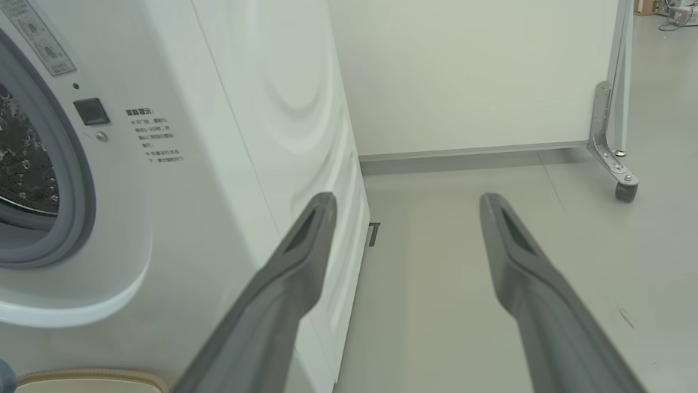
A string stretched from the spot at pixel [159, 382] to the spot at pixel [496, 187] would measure 82 cm.
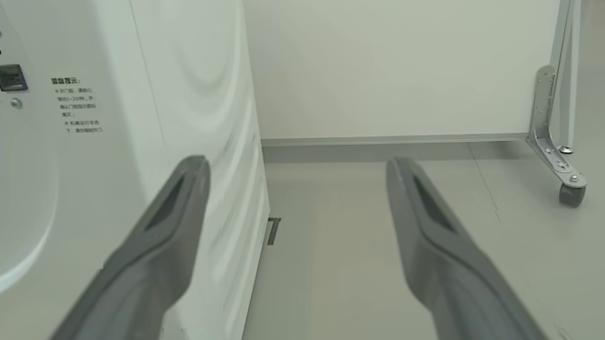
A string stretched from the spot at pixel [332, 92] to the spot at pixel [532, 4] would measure 43 cm.
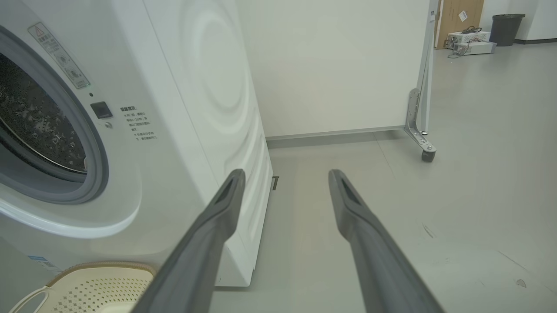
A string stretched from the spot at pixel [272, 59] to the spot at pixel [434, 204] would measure 75 cm.
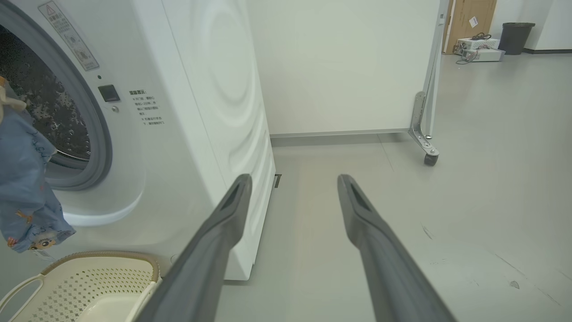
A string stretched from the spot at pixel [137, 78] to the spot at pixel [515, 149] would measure 124 cm.
